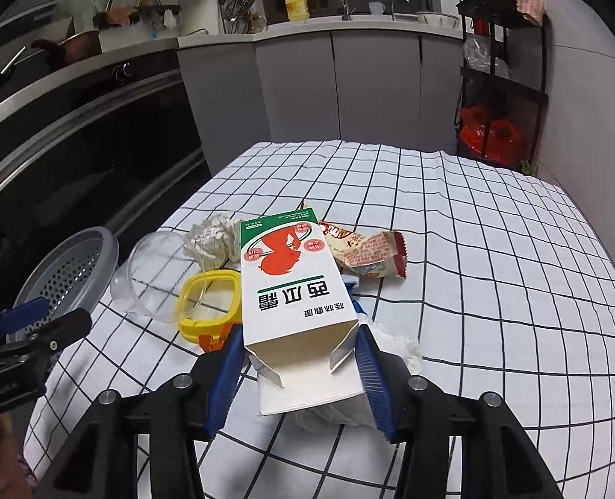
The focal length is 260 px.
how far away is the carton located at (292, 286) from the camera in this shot 0.121 m
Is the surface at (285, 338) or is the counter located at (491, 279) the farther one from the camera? the counter located at (491, 279)
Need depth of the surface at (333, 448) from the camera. 0.125 m
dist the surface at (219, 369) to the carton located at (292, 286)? 0.053 m
